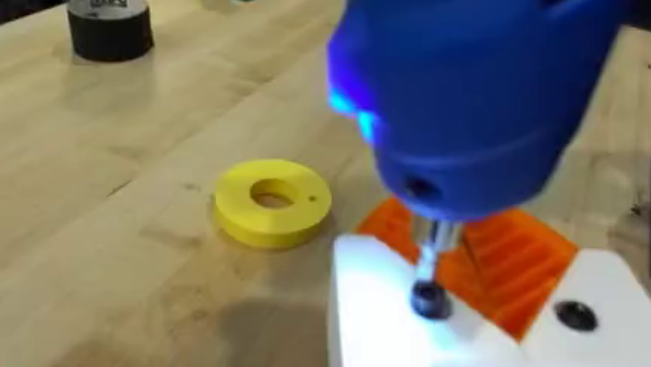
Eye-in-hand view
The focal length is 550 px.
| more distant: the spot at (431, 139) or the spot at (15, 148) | the spot at (15, 148) |
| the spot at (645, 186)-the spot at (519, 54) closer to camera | the spot at (519, 54) |
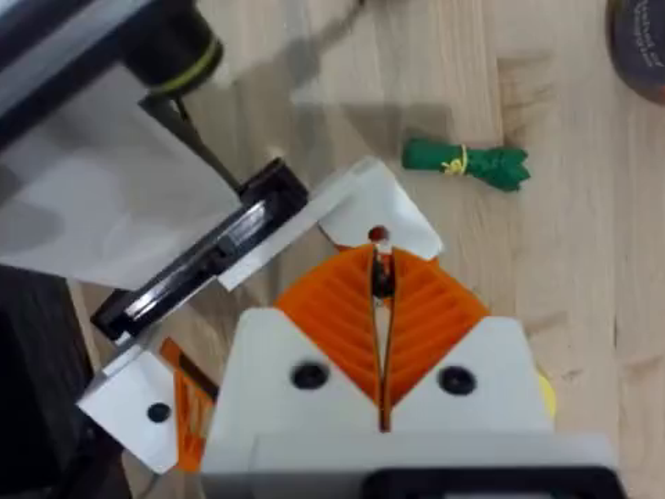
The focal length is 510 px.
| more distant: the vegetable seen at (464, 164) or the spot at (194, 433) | the vegetable seen at (464, 164) |
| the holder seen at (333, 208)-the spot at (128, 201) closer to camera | the spot at (128, 201) |
